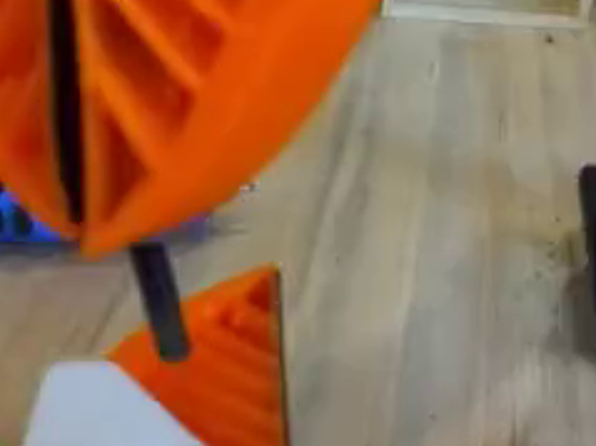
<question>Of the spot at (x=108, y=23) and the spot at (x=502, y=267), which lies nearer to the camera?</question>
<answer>the spot at (x=108, y=23)</answer>
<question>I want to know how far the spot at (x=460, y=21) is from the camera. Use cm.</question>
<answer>I'd say 82.6 centimeters.</answer>
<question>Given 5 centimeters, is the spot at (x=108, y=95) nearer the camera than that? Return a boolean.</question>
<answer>False</answer>
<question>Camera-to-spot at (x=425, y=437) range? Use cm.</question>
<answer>The spot at (x=425, y=437) sits about 39.6 centimeters away.</answer>
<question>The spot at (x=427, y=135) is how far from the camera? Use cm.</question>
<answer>I'd estimate 63.7 centimeters.</answer>
